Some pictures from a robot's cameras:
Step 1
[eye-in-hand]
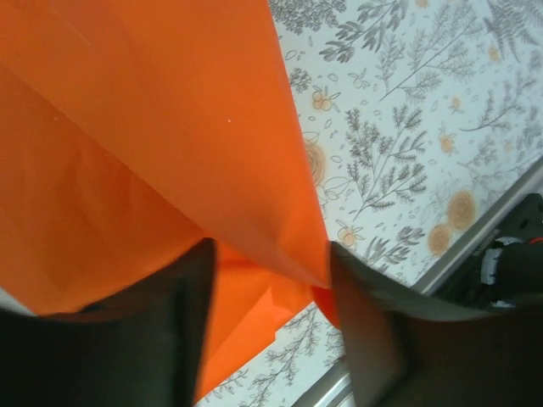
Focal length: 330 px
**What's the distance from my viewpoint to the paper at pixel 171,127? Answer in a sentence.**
Looking through the camera, the paper at pixel 171,127 is about 17.4 cm away.

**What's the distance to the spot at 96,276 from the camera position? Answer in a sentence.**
The picture puts the spot at 96,276 at a depth of 18.7 cm.

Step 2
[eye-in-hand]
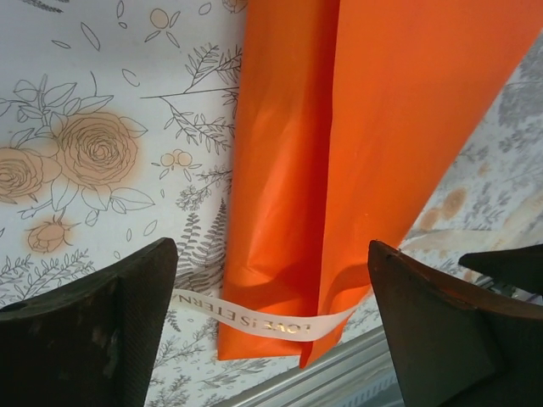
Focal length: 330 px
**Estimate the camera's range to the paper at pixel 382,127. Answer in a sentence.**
The depth of the paper at pixel 382,127 is 21.6 cm.

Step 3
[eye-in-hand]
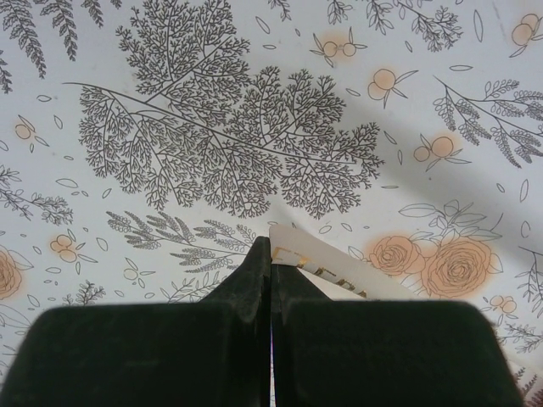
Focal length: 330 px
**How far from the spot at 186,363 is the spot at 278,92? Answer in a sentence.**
The segment joining the spot at 278,92 and the spot at 186,363 has a length of 15.1 cm.

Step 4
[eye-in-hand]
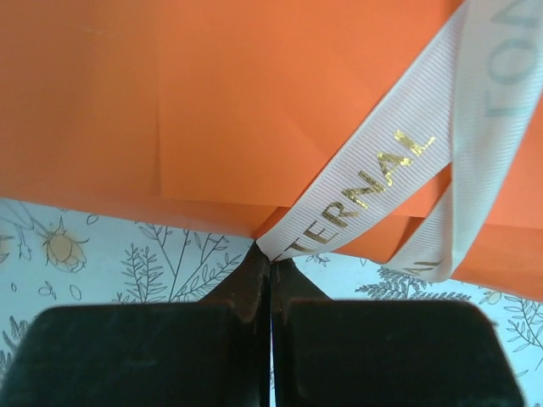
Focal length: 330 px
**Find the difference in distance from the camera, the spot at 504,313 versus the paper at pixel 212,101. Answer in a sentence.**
Along the optical axis, the spot at 504,313 is offset behind the paper at pixel 212,101 by 8.8 cm.

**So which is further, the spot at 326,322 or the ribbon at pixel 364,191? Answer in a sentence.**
As for the spot at 326,322 and the ribbon at pixel 364,191, the farther away is the ribbon at pixel 364,191.

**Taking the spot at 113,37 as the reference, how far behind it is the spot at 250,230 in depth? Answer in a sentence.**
Along the viewing axis, the spot at 250,230 lies beyond the spot at 113,37 by 2.9 cm.

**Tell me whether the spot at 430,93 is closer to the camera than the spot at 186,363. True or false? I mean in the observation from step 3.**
false

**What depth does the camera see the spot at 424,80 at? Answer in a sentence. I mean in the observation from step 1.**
The distance between the lens and the spot at 424,80 is 29.7 cm.

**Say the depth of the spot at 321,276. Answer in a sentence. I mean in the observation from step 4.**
The z-distance from the camera to the spot at 321,276 is 16.1 cm.

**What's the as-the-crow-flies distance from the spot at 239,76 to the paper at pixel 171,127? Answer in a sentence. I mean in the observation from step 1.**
Between the spot at 239,76 and the paper at pixel 171,127, the distance is 5.1 cm.

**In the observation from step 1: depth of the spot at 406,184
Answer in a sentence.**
The estimated depth of the spot at 406,184 from the camera is 29.1 cm.

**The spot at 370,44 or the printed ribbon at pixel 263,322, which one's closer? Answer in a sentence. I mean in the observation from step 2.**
Measured from the camera, the closer of the printed ribbon at pixel 263,322 and the spot at 370,44 is the spot at 370,44.

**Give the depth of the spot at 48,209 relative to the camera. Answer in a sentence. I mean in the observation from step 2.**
The z-distance from the camera to the spot at 48,209 is 18.1 cm.

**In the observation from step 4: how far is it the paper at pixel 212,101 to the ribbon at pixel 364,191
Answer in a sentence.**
The paper at pixel 212,101 and the ribbon at pixel 364,191 are 4.8 cm apart.

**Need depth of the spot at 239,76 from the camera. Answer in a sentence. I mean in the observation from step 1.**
From the lens, the spot at 239,76 is about 19.1 cm away.

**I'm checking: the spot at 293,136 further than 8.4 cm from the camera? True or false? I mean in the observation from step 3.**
true

